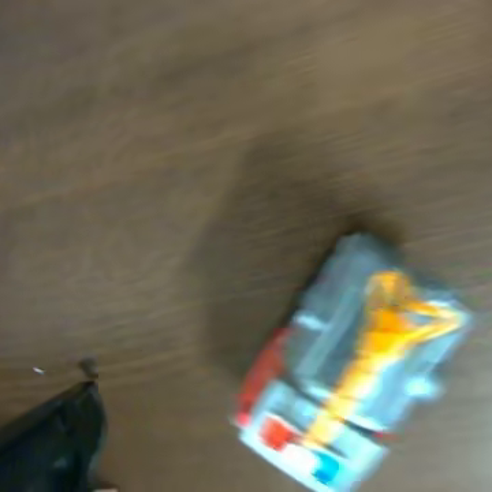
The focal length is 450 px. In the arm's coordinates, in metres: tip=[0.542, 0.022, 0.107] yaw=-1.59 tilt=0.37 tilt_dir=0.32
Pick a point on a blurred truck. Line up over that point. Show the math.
Blurred truck: pixel (351, 361)
Where the gripper would land: (337, 327)
Error right in the image ≈ 0.005 m
Error up in the image ≈ -0.012 m
Image right, in the arm's axes = (cos(yaw), sin(yaw)) = (cos(-1.59), sin(-1.59)) = (-0.019, -1.000)
Image up, in the arm's axes = (-sin(yaw), cos(yaw)) = (1.000, -0.019)
Move = error right × image right + error up × image up = 0.005 × (-0.019, -1.000) + (-0.012) × (1.000, -0.019) = (-0.012, -0.005) m
Target = tip + move = (0.542, 0.022) + (-0.012, -0.005) = (0.530, 0.017) m
Distance to move = √((-0.012)² + (-0.005)²) = 0.013 m
Already lined up (within 0.02 m)? 0.013 < 0.02, so yes
